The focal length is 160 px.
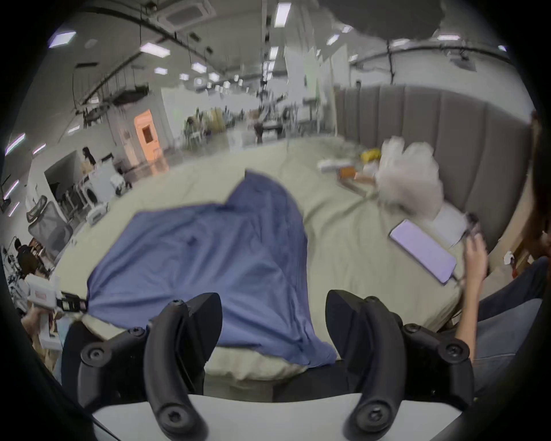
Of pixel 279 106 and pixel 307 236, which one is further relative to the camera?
pixel 279 106

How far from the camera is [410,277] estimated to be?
0.21 m

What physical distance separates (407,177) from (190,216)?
586 millimetres

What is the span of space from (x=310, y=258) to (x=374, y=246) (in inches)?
5.18

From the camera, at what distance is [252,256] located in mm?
301

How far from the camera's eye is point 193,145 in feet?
15.91

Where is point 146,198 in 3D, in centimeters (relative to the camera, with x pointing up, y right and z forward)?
(11.7, -66.5, 66.2)

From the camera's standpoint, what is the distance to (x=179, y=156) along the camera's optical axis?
4.36 m

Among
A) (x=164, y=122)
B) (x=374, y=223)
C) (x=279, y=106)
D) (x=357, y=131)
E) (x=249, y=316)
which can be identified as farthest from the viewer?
(x=164, y=122)

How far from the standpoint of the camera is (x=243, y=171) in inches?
26.14

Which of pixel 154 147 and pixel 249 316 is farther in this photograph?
pixel 154 147

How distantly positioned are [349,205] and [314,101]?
3770 millimetres

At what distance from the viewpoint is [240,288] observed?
0.829 ft

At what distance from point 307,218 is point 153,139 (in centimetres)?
809.7

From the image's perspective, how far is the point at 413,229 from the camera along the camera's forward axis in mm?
273

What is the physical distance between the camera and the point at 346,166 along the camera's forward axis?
1.791 feet

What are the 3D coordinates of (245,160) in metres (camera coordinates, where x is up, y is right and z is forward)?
(0.313, -0.157, 0.793)
